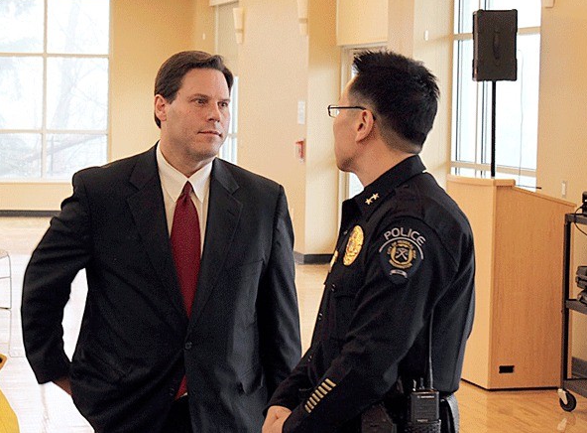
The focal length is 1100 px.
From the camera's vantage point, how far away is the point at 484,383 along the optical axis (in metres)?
6.61

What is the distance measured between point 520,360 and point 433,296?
15.5ft

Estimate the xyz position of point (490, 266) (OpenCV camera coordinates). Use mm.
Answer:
(1168, 297, 6548)

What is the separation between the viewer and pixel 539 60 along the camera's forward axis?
725 cm

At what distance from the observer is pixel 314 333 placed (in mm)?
2296

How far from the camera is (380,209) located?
216 cm

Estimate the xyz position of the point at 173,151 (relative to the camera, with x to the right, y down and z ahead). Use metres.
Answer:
(-0.29, -0.16, 2.69)

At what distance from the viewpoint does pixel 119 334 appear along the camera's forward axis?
260cm

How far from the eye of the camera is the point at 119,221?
2646 millimetres

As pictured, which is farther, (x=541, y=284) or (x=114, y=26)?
(x=114, y=26)

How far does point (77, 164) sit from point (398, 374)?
16.2 m

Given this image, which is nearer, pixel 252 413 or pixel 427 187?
pixel 427 187

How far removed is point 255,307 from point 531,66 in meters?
5.60

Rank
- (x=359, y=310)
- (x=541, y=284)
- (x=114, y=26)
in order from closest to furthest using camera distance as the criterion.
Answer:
(x=359, y=310)
(x=541, y=284)
(x=114, y=26)

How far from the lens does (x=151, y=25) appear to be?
17631 millimetres

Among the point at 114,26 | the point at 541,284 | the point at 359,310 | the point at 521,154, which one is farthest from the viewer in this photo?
the point at 114,26

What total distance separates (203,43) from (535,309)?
1119cm

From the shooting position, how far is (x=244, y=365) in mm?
2663

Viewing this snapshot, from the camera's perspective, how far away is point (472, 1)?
8977mm

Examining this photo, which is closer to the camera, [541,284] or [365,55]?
[365,55]

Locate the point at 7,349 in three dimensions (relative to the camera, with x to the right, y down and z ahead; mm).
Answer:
(-1963, 908, 7564)

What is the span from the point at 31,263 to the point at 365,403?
102 centimetres

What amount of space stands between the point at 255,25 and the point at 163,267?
1140 centimetres
